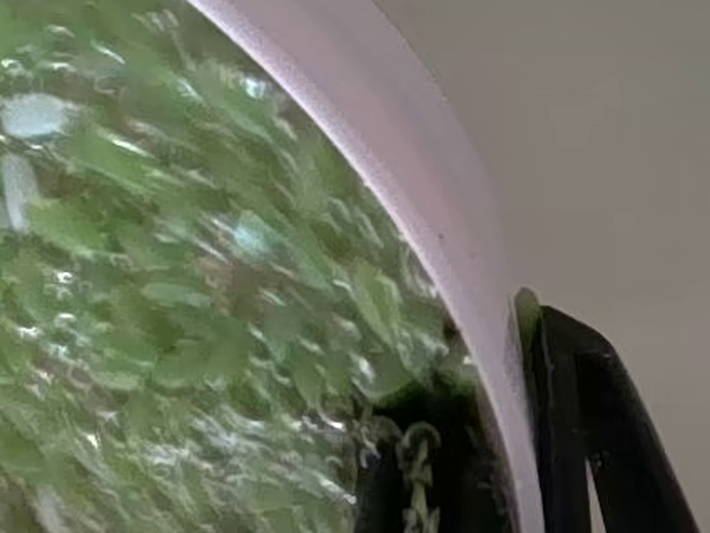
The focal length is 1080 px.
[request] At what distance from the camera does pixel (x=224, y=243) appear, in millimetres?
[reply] Looks like 148 mm.
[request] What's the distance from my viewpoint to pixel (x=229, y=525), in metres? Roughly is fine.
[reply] Somewhere near 0.16 m.
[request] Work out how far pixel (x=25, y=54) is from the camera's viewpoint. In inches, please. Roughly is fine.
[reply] Pixel (x=25, y=54) sits about 6 in away.
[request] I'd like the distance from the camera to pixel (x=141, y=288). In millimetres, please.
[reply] It's roughly 157 mm from the lens.
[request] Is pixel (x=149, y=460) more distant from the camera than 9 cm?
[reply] yes
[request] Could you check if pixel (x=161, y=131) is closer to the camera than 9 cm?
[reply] no
